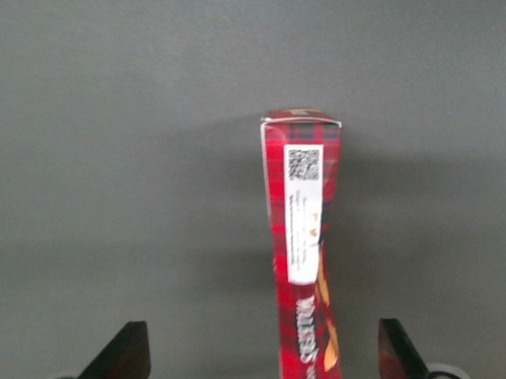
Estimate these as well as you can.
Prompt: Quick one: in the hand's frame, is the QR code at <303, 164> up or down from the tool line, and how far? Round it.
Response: Go 6 cm up.

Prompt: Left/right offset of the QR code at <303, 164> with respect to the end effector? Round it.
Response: Something like 2 cm to the right.

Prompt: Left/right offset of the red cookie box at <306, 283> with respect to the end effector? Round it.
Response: Something like 2 cm to the right.

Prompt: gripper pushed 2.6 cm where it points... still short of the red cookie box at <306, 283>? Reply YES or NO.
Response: YES

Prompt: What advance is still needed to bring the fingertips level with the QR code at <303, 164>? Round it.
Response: That'd be 4 cm.

